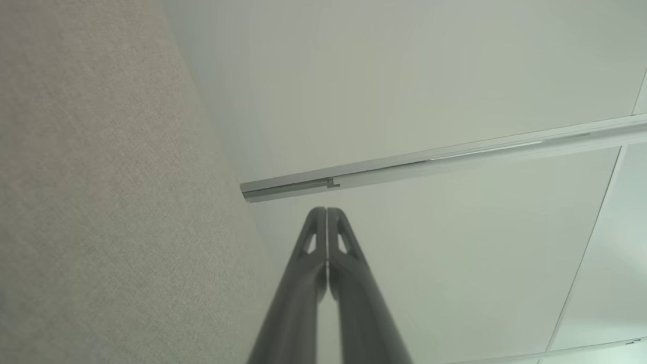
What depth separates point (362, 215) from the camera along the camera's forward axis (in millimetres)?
808

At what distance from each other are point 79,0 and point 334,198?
2.086ft

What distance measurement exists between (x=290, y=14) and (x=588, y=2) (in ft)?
1.968

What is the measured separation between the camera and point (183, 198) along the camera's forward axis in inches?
10.79

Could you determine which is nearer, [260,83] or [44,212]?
[44,212]

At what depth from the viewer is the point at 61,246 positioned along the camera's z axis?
152mm

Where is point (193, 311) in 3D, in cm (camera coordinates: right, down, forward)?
(-11.5, 11.4, 24.9)

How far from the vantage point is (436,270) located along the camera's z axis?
91.4 cm

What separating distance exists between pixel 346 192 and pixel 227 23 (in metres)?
0.464

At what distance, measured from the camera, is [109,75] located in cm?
21.5

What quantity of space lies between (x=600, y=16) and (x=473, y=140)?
13.65 inches

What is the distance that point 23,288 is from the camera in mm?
130

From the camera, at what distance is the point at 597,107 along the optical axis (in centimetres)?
66.0

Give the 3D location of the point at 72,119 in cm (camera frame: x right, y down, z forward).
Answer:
(-15.4, -3.9, 17.7)

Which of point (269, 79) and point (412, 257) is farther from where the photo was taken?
point (412, 257)

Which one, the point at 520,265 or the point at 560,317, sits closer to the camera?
the point at 520,265

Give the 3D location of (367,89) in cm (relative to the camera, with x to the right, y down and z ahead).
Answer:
(9.7, -20.2, 63.8)

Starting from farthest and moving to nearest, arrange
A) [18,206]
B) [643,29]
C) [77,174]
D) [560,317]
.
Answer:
[560,317]
[643,29]
[77,174]
[18,206]

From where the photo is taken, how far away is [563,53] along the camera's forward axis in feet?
1.980

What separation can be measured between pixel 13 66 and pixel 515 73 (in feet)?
2.549

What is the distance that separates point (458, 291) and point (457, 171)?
18.46 inches

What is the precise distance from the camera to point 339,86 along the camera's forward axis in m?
0.632

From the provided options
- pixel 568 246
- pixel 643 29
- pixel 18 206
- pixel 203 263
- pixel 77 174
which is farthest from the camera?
pixel 568 246
